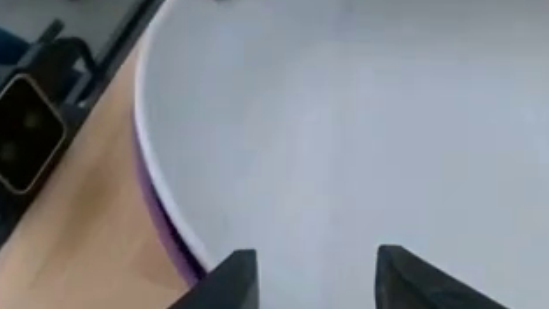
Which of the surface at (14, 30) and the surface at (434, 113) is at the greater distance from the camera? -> surface at (14, 30)
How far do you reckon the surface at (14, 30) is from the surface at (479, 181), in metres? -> 1.559
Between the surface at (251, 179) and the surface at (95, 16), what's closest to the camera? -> surface at (251, 179)
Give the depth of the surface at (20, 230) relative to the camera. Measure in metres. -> 0.258
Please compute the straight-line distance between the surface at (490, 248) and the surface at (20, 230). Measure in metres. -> 0.200
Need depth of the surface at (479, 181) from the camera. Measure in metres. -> 0.207
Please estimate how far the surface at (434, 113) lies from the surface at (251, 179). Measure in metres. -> 0.083
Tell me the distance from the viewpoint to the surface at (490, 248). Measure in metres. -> 0.193
